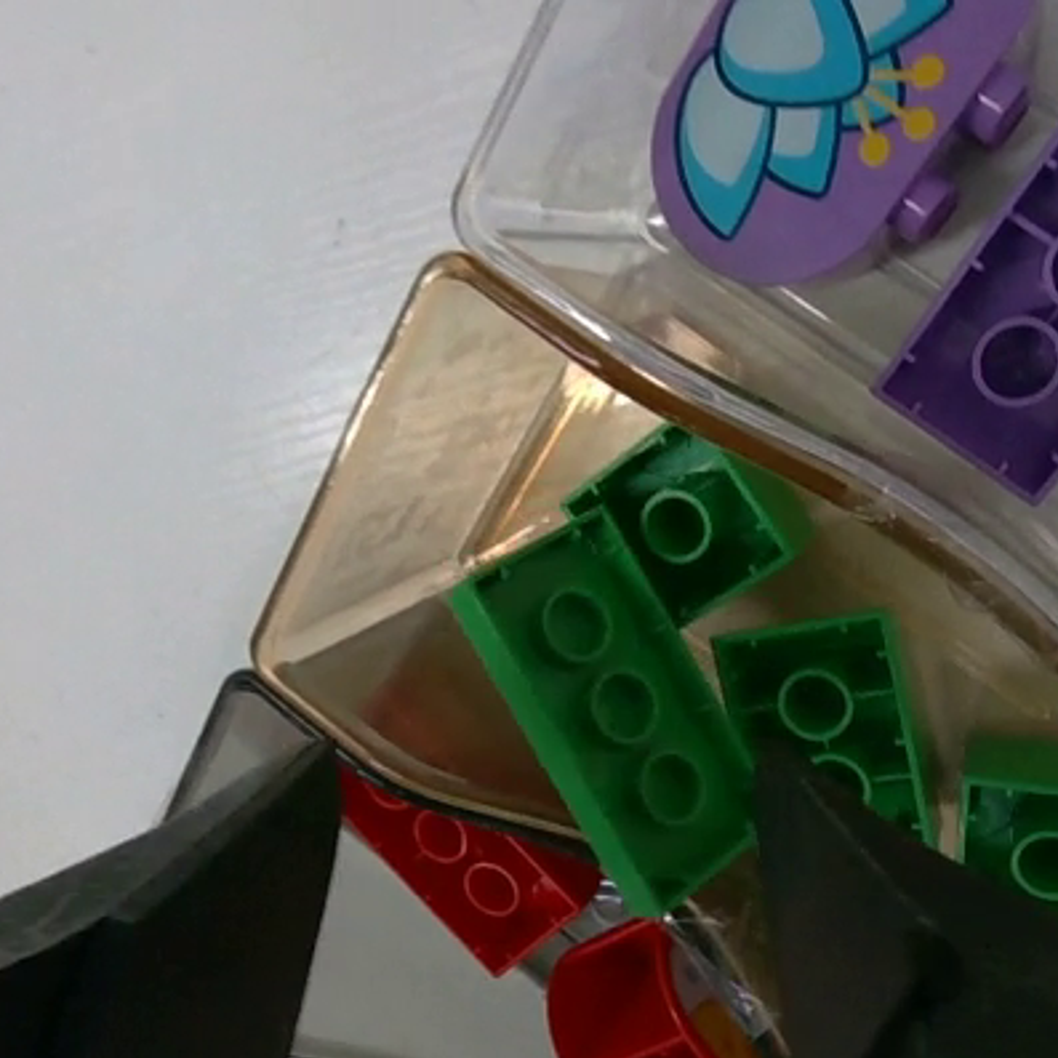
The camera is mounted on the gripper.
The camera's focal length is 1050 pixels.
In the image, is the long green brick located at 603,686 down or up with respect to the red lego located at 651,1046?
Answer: up
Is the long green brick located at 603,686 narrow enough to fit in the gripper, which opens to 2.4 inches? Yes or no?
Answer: yes
